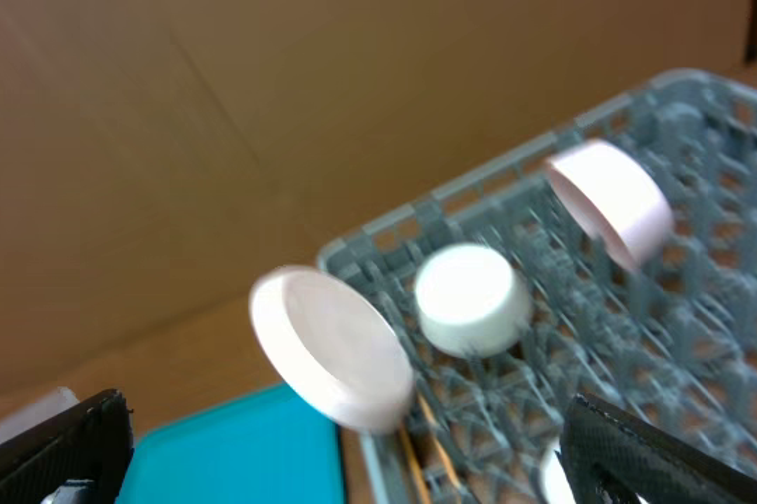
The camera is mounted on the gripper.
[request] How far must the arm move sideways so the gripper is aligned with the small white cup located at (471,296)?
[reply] 0.121 m to the right or so.
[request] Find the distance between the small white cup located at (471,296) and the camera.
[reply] Approximately 0.443 m.
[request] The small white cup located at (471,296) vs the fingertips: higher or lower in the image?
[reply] The small white cup located at (471,296) is higher in the image.
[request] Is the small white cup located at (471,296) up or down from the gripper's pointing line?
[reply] Shift down.
